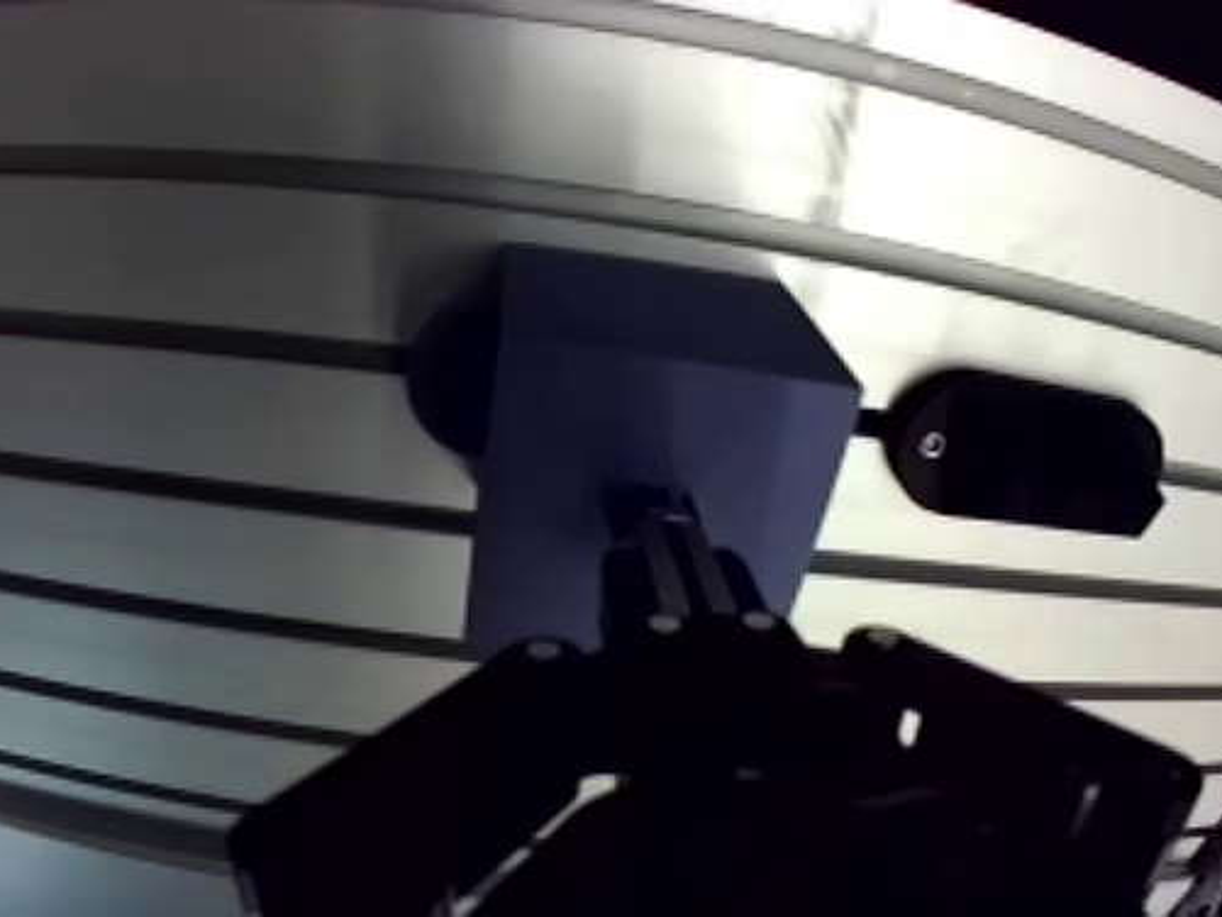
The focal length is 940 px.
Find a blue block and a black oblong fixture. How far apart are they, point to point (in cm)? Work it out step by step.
Blue block: pixel (676, 384), depth ≈ 18.0 cm
Black oblong fixture: pixel (1018, 449), depth ≈ 24.1 cm
Gap across the image ≈ 11.6 cm
Depth gap = 24.1 - 18.0 = 6.1 cm
Distance = sqrt(gap across the image^2 + depth gap^2) = sqrt(11.6^2 + 6.1^2) = 13.1 cm
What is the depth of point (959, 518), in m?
0.253
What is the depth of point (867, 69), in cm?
21.5
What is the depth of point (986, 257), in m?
0.232
